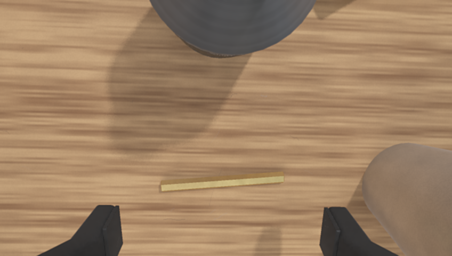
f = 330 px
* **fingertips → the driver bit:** 5cm.
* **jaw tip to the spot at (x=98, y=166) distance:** 10cm.
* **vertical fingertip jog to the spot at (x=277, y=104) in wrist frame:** Up by 4cm.
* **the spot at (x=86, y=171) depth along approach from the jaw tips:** 6cm.
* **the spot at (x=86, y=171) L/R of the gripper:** Left.
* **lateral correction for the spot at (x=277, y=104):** Right.
